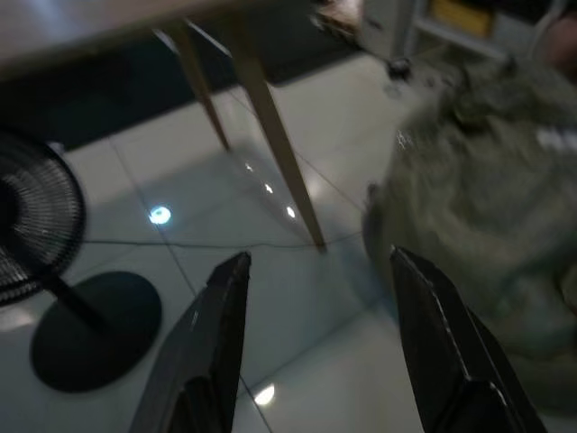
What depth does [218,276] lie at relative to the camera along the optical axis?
9.6 cm

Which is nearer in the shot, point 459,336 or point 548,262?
point 459,336

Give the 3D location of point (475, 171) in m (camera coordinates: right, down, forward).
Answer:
(0.321, -0.073, 0.663)

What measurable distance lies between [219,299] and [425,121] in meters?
0.769

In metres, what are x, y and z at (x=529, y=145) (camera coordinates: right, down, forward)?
(0.403, -0.115, 0.642)

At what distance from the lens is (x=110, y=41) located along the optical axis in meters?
0.444

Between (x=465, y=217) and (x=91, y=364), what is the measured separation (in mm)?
906

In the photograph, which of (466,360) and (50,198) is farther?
(50,198)

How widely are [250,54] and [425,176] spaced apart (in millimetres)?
394

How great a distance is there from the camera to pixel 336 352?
35.68 inches

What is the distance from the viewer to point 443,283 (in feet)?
0.292

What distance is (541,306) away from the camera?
574 mm

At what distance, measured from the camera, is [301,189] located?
898 mm

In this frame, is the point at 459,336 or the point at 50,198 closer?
the point at 459,336

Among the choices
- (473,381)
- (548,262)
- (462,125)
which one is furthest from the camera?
(462,125)

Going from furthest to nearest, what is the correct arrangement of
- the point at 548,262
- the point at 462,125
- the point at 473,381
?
the point at 462,125
the point at 548,262
the point at 473,381

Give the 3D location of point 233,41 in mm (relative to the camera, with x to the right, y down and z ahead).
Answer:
(-103, -292, 643)

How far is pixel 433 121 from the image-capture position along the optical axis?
0.765m

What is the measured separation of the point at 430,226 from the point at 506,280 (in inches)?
5.82

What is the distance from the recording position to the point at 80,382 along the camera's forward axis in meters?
0.889

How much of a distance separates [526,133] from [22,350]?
125.4 centimetres

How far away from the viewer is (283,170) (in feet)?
2.806

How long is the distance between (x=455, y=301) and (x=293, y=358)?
2.911 ft
